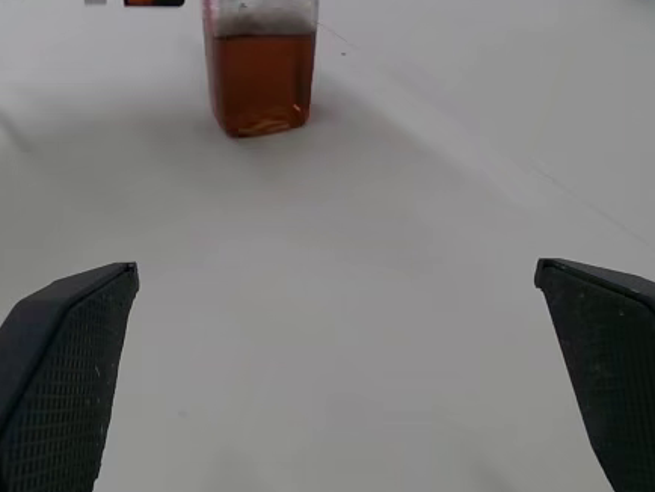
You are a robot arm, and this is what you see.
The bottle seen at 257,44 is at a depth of 11.8 in.
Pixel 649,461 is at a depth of 3.0 in.
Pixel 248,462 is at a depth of 7.8 in.
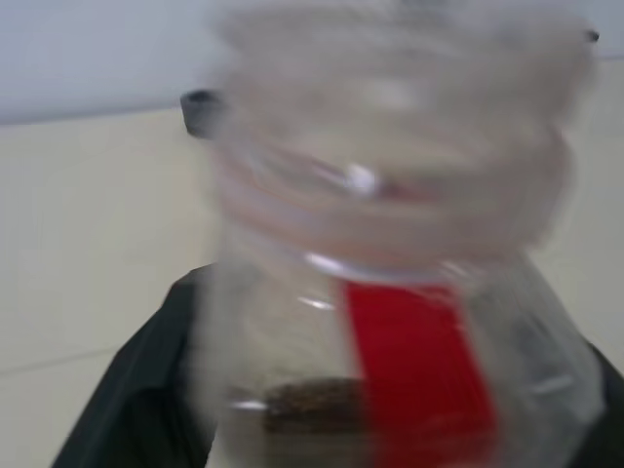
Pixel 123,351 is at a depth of 2.5 in.
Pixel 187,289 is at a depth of 3.0 in.
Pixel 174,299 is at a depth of 2.9 in.
